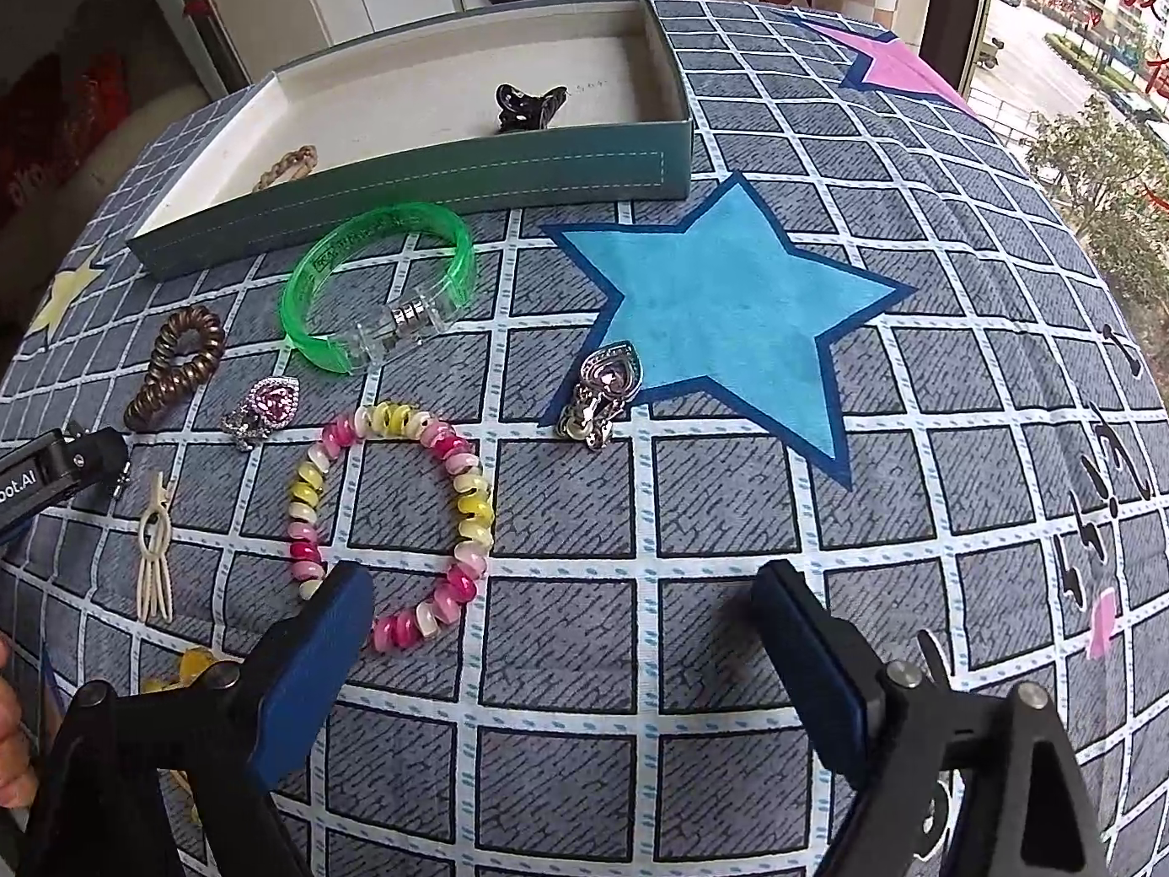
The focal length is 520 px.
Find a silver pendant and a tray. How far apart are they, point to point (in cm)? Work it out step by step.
Silver pendant: at (609, 374), depth ≈ 14.9 cm
Tray: at (399, 112), depth ≈ 25.4 cm
Difference across the image ≈ 20.2 cm
Depth difference = 25.4 − 14.9 = 10.5 cm
Straight-line distance = √(difference across the image² + depth difference²) = √(20.2² + 10.5²) = 22.8 cm
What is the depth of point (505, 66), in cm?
26.9
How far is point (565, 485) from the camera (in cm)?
13.7
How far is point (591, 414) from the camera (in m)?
0.137
